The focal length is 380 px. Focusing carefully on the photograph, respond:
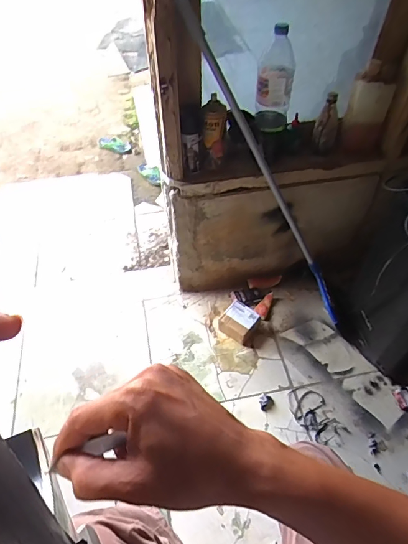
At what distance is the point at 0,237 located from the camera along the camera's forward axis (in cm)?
155.4

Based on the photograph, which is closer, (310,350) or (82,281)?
(310,350)

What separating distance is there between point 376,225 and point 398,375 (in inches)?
17.25

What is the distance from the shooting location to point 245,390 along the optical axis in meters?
1.097

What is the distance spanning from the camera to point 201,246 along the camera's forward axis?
3.914 ft

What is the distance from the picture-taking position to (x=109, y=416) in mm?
234

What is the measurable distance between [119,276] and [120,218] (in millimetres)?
314

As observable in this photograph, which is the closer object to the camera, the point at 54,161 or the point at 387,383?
the point at 387,383

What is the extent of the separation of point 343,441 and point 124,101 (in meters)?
2.148

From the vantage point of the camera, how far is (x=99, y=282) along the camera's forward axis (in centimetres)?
140.1

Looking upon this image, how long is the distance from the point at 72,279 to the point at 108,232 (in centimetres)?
27.6

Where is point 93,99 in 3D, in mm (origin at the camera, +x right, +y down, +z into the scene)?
(-663, -1033, 2296)

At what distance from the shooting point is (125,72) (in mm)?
2523

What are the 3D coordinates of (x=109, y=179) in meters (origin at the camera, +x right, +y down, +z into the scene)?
(-0.445, -0.434, 1.795)

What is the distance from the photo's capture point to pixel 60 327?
4.121 ft

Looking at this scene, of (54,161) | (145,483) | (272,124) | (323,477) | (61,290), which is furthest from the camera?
(54,161)

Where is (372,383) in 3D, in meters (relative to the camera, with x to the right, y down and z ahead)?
(0.492, 0.323, 1.114)

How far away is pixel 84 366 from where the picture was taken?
1.174 metres

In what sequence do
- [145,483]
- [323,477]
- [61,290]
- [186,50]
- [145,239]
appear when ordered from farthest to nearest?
[145,239] > [61,290] > [186,50] > [323,477] > [145,483]

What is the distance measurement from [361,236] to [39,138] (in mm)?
1732

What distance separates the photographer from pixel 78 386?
113.4cm

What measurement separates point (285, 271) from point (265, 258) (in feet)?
0.397
